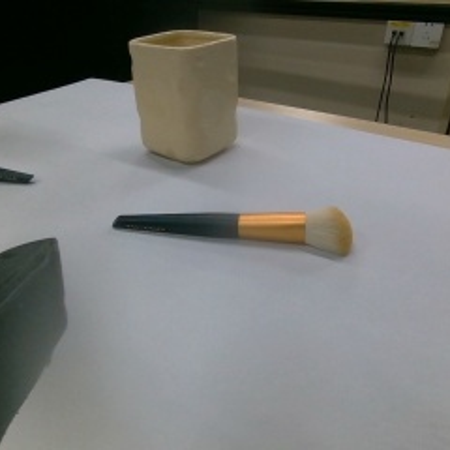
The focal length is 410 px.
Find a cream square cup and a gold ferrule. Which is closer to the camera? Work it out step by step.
Cream square cup: pixel (184, 62), depth ~ 34.2 cm
Gold ferrule: pixel (278, 227), depth ~ 28.1 cm
Comparison: 28.1 < 34.2
Closer: gold ferrule
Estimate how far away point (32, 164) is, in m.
0.412
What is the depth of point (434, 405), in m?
0.181
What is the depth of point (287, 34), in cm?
152.8
